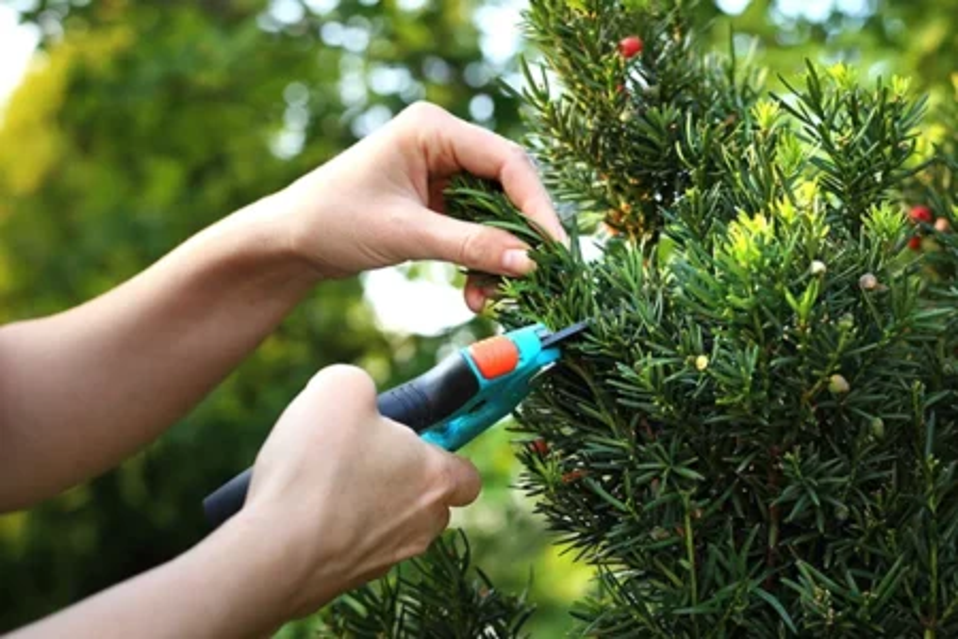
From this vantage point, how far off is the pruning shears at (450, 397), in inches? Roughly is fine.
Approximately 34 inches
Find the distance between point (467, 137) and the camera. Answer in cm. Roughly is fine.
Approximately 97 centimeters
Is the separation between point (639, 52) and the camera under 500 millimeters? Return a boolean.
False
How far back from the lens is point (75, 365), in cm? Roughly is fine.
Approximately 116 centimeters
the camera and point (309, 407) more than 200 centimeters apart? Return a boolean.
False
